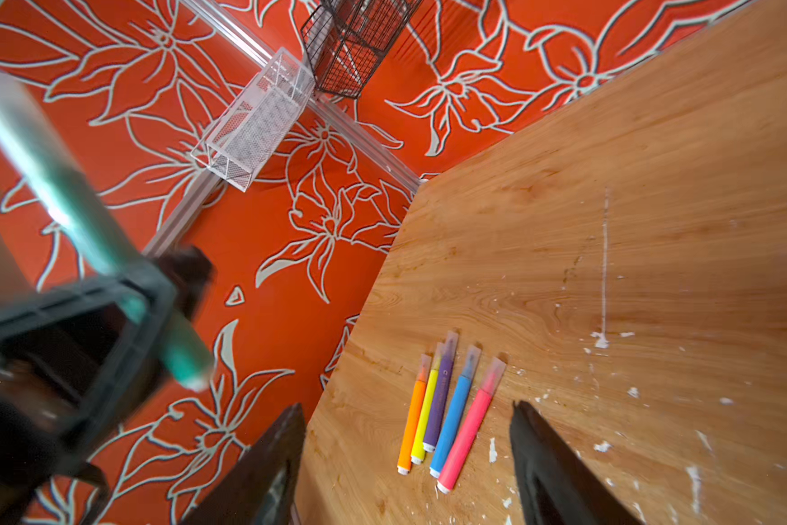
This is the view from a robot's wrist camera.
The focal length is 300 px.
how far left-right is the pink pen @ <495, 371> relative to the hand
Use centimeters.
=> Right by 9.7 cm.
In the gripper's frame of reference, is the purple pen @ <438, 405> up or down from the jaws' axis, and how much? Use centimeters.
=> Down by 23.9 cm.
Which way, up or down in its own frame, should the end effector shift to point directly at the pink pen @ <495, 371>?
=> Down.
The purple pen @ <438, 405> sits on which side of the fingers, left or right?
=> Right.
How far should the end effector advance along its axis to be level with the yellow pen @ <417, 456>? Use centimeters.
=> Approximately 14.8 cm.
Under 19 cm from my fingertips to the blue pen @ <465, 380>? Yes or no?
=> No.
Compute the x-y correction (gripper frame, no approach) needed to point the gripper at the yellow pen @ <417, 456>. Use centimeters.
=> Right by 1.2 cm; down by 27.2 cm.
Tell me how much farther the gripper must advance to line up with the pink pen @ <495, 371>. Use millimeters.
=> Approximately 172 mm.
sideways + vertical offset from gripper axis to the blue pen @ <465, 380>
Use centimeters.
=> Right by 6.9 cm; down by 20.3 cm.
